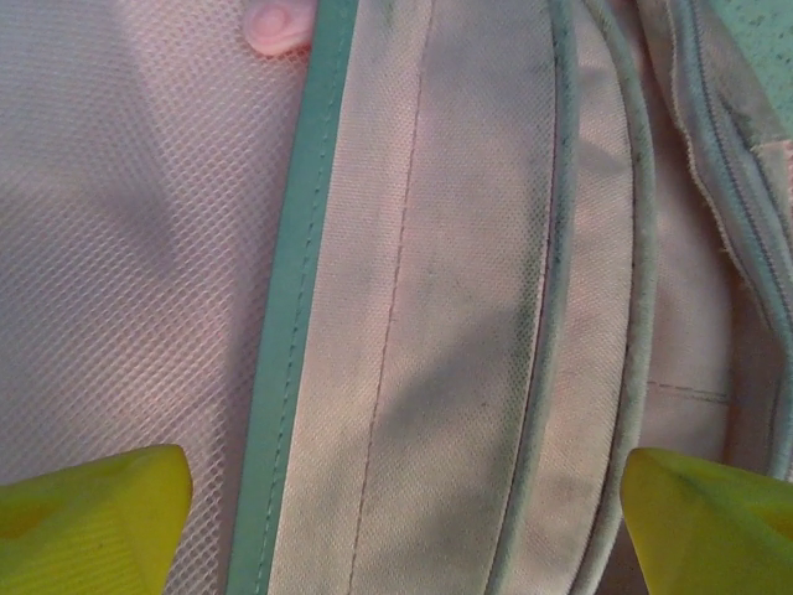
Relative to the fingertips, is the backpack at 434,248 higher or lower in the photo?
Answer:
higher
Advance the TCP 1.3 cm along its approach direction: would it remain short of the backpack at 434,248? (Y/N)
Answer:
Y
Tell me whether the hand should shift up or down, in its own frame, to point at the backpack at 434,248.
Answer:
up
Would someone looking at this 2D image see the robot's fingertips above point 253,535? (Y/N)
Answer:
Y
